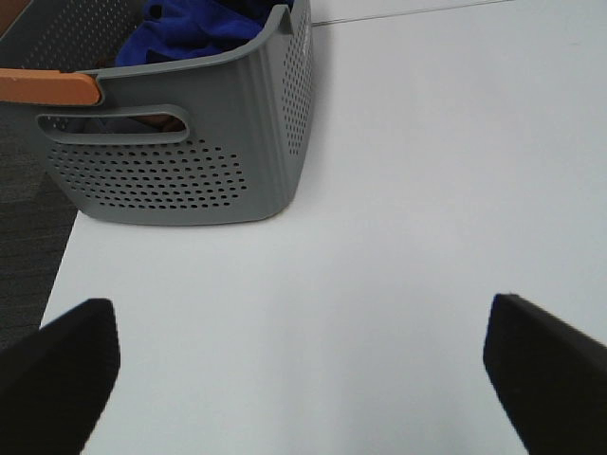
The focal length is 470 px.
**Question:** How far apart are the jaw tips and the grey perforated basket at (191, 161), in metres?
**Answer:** My estimate: 0.290 metres.

